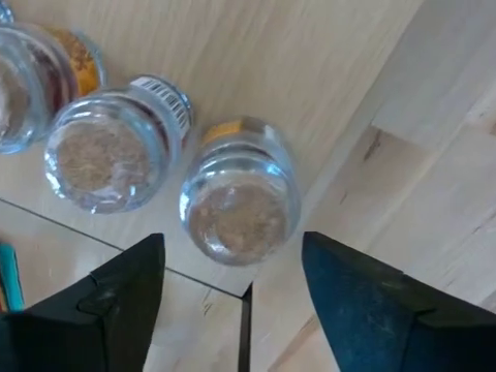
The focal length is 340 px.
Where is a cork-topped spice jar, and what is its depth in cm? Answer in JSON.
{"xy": [3, 71], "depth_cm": 9.3}
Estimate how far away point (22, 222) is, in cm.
24.8
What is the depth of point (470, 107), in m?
0.172
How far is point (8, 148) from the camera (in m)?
0.108
